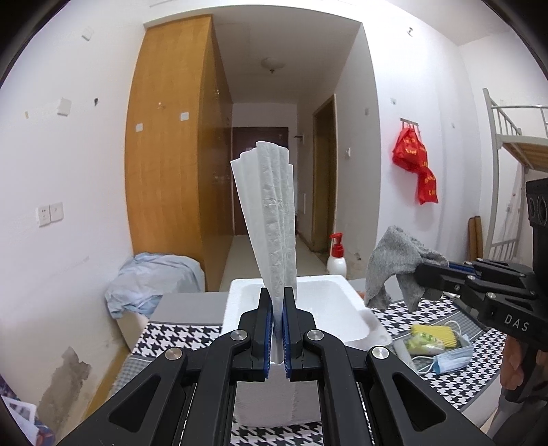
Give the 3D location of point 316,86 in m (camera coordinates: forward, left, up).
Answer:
(2.333, -0.568, 2.106)

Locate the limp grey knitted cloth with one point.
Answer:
(394, 260)

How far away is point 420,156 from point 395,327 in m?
1.368

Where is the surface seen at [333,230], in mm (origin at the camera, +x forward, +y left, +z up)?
(2278, -643, 88)

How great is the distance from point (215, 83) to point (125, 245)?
1.659m

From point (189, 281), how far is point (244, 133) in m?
3.199

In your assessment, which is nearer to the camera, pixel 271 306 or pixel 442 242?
pixel 271 306

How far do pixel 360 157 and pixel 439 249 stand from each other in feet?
3.832

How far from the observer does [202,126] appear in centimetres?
131.6

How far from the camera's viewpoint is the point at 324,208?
287.6cm

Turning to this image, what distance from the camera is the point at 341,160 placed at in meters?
1.967

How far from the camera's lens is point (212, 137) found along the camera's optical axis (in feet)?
5.681

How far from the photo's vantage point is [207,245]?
63.67 inches

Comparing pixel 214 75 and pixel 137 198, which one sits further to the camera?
pixel 214 75

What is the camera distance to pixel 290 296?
0.108 m

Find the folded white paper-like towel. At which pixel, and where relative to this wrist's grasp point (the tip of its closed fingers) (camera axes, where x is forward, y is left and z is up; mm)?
[270, 219], offset (-32, 2, 44)

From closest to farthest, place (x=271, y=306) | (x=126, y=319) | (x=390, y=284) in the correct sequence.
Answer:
(x=271, y=306) → (x=390, y=284) → (x=126, y=319)

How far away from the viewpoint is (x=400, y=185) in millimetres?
1360

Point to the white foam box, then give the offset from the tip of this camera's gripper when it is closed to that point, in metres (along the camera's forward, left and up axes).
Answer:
(342, 308), offset (0.146, -0.095, -0.064)

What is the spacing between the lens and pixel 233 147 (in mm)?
3597
